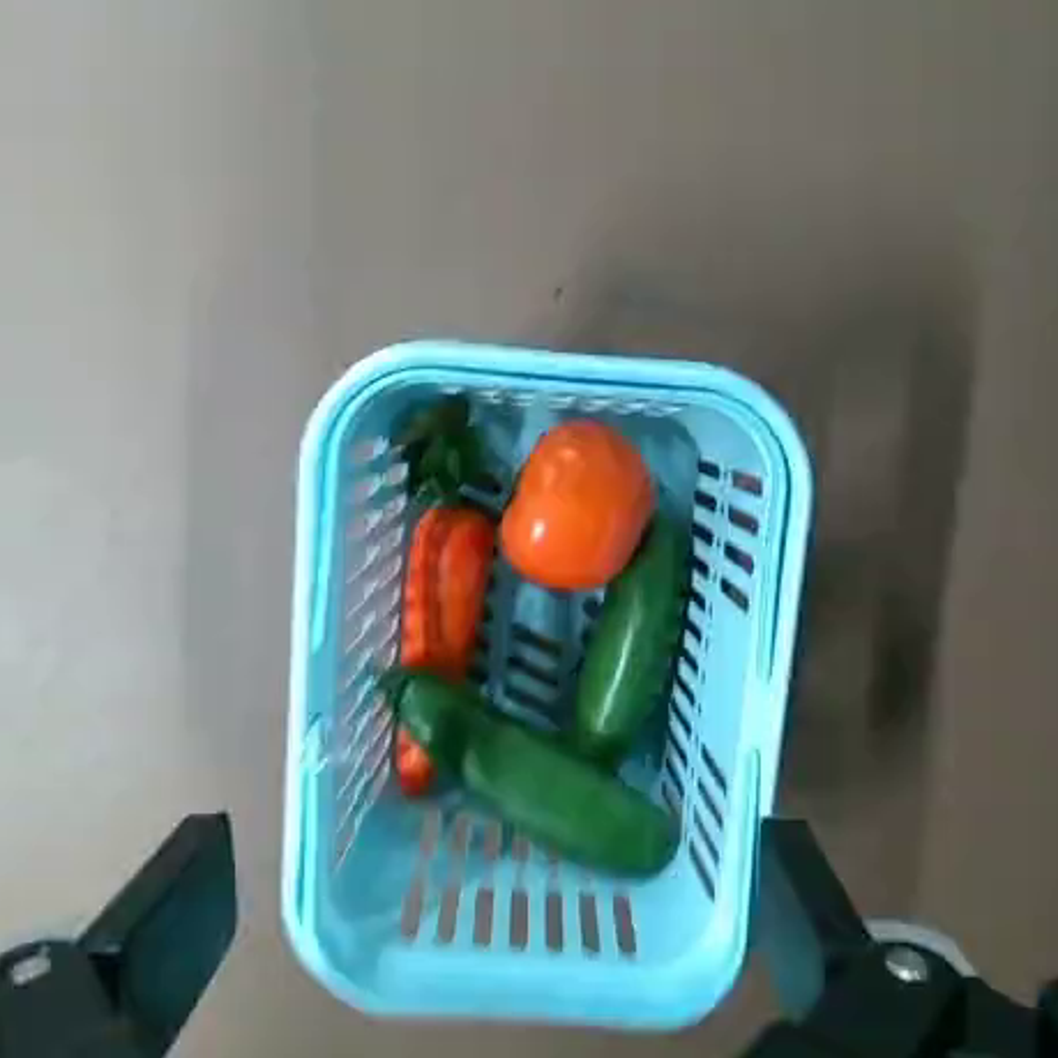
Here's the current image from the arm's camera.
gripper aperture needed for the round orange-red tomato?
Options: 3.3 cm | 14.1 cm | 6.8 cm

6.8 cm

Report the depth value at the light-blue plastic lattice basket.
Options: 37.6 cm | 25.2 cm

37.6 cm

